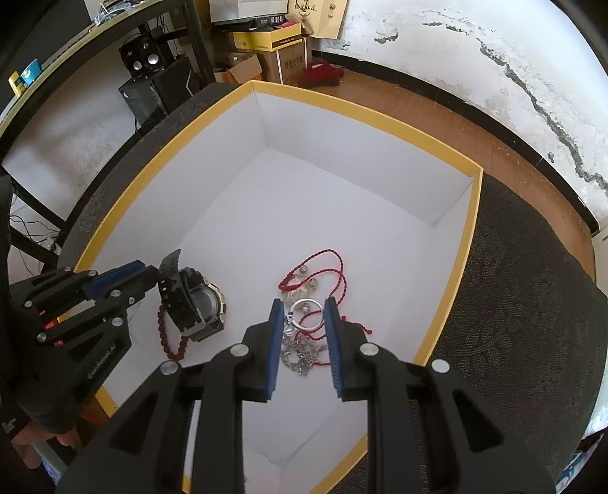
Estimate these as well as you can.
(1) Now determine: the black watch at [198, 304] or the point at [396, 273], which is farther from the camera?
Solution: point at [396, 273]
(2) How far is it from the point at [396, 273] over to the black watch at [198, 304], in centimeters? Digits only.
Solution: 18.7
(3) I'm wondering how far the point at [202, 279] is from the point at [345, 54]. (Unit: centimeters) Digits only.
Solution: 156.3
